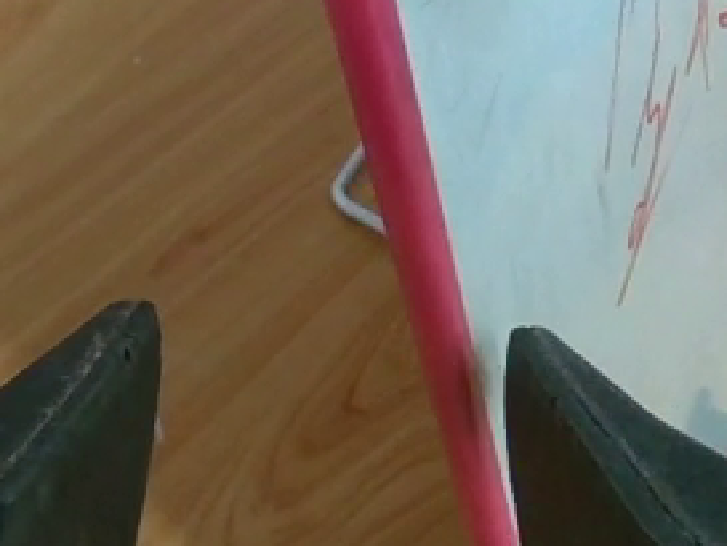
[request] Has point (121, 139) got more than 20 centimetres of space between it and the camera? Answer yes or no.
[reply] Yes
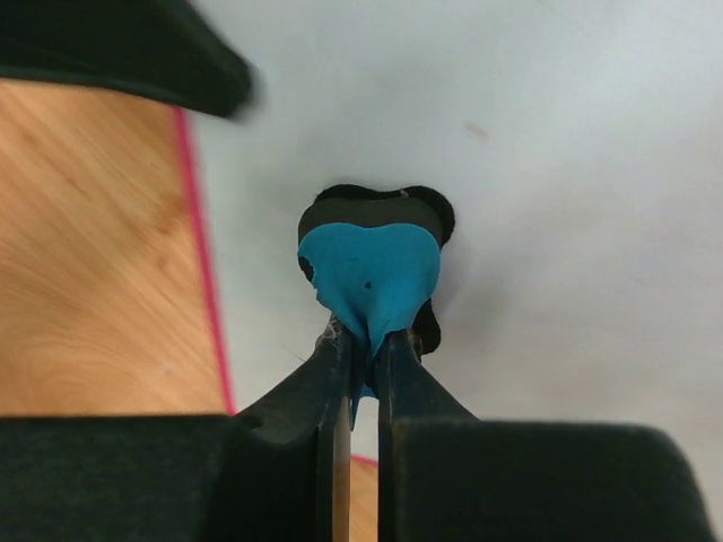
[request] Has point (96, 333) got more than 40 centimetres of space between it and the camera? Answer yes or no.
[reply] No
